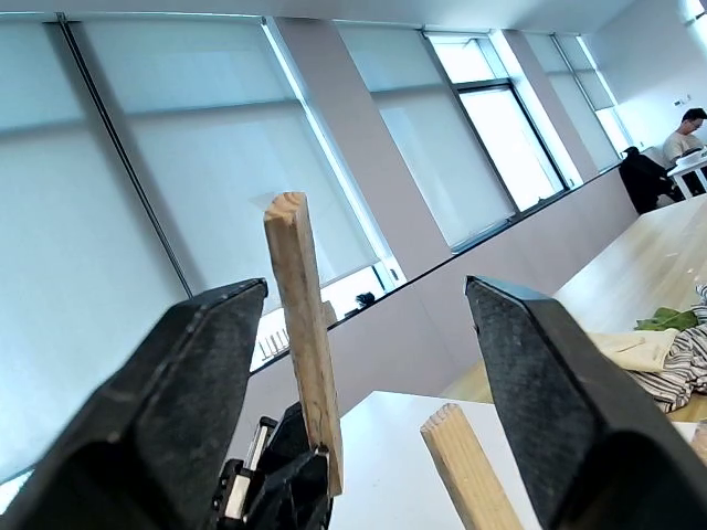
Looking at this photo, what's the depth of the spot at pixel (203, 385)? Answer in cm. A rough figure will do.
The spot at pixel (203, 385) sits about 7 cm away.
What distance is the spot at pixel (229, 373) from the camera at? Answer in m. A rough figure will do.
The depth is 0.08 m.
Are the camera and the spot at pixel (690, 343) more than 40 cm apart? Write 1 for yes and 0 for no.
1
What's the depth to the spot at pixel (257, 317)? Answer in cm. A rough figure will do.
Close to 9 cm.
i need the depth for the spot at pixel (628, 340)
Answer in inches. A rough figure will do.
22 in from the camera.
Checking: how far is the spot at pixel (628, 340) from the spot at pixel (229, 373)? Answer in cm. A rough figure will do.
I'd say 70 cm.
